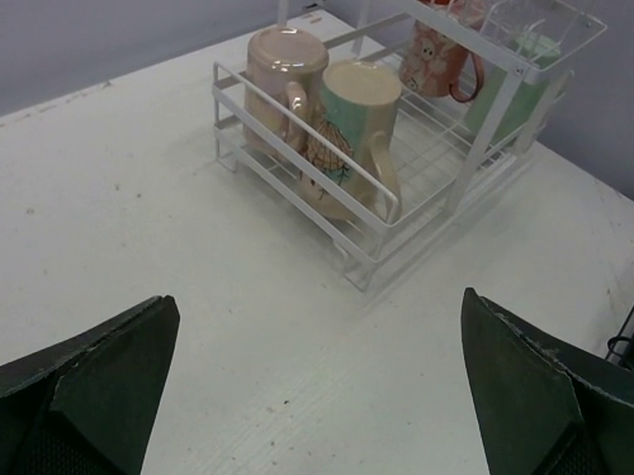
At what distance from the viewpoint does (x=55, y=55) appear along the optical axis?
65.3cm

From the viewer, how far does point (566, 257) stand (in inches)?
23.73

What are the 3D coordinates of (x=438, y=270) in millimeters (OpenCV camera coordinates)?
(138, 38, 557)

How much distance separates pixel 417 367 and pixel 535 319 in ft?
0.524

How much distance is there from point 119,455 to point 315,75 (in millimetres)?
446

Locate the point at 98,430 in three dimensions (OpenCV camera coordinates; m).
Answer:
(-0.045, 0.040, 0.103)

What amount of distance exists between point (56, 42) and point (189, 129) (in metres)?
0.202

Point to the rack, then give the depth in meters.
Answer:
(370, 269), 0.494 meters

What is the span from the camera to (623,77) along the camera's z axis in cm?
67.6

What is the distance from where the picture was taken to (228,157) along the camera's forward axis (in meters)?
0.624

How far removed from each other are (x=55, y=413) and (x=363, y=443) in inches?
14.67

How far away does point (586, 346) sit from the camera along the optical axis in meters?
0.519

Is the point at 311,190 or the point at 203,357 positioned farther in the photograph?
the point at 311,190

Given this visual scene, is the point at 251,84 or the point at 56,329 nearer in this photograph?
the point at 56,329

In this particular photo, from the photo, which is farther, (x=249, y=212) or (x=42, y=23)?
(x=42, y=23)

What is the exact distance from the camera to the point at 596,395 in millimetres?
72

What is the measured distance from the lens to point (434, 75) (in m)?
0.678

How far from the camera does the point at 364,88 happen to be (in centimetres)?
44.1
